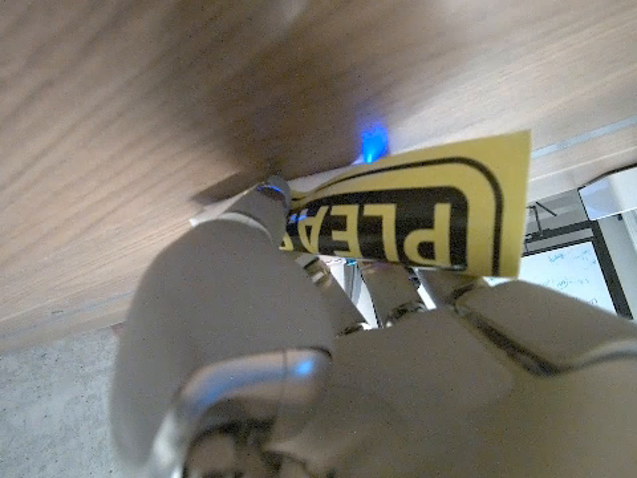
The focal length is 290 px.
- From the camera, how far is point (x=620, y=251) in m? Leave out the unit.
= 1.69
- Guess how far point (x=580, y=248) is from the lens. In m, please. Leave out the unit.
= 1.67
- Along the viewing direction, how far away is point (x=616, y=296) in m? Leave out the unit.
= 1.61
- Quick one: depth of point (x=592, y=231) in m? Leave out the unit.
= 1.70
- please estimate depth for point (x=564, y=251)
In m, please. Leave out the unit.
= 1.68
